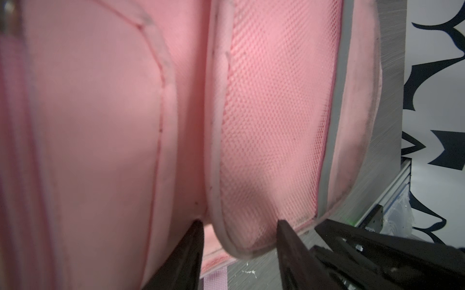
In a mirror-image copy of this photo, is the grey strip at (343, 46) to the left or right of the pink strap at (215, 281)?

Left.

After mirroring the image top-to-bottom, which would appear higher, the pink strap at (215, 281) or the grey strip at (343, 46)?

The pink strap.

A person stands opposite the camera, facing it. Is 'reach left from the pink strap at (215, 281)' the right advice for getting the grey strip at (343, 46)?

Yes.

